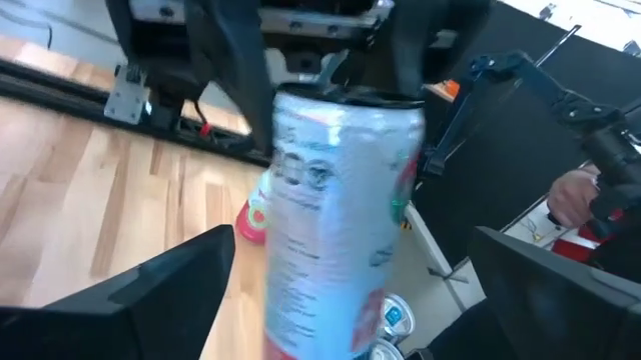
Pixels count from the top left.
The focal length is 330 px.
Judge whether the point at (x=517, y=14) lies more than 230 inches away from the camera.
Nope
How much extra depth does the point at (x=385, y=226) have over the point at (x=154, y=317) (inches)?
Something like 2.3 inches.
For the log: distance between the point at (x=172, y=265) and the point at (x=385, y=226) (inches)?
Just about 3.0 inches.
How far is the point at (x=557, y=167) from me, looking through this camera (inches)?
About 79.7 inches from the camera.
Now determine: the point at (x=172, y=265) or the point at (x=291, y=39), which is farther from the camera?
The point at (x=291, y=39) lies farther out.
